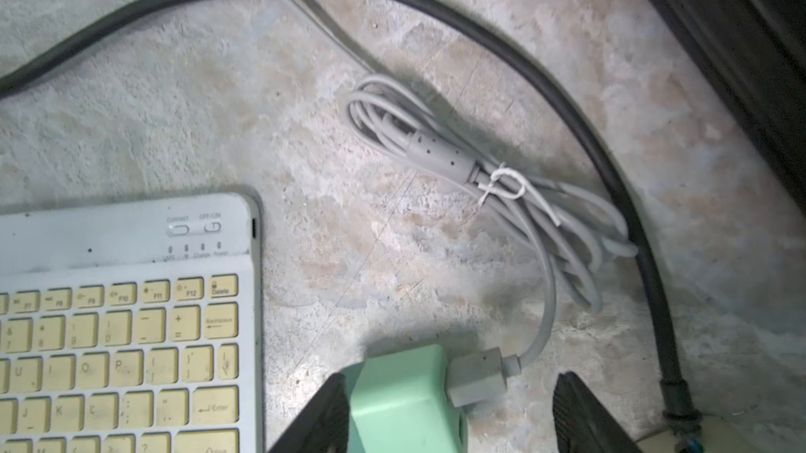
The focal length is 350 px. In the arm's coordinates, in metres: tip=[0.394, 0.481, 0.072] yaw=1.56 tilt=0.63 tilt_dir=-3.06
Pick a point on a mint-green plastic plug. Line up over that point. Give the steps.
Mint-green plastic plug: at (407, 421)
Where the gripper would land: (453, 353)
Gap right in the picture ≈ -0.016 m
Gap up in the picture ≈ -0.020 m
Picture right, in the arm's axes = (cos(yaw), sin(yaw)) = (cos(1.56), sin(1.56)) = (0.011, 1.000)
Picture up, in the arm's axes = (-sin(yaw), cos(yaw)) = (-1.000, 0.011)
Move = gap right * picture right + gap up * picture up = -0.016 * (0.011, 1.000) + (-0.020) * (-1.000, 0.011) = (0.020, -0.016) m
Target = tip + move = (0.394, 0.481) + (0.020, -0.016) = (0.414, 0.465) m
Distance to move = sqrt(0.020^2 + (-0.016)^2) = 0.026 m
Lined up before the move (within 0.02 m)? 0.026 >= 0.02, so no
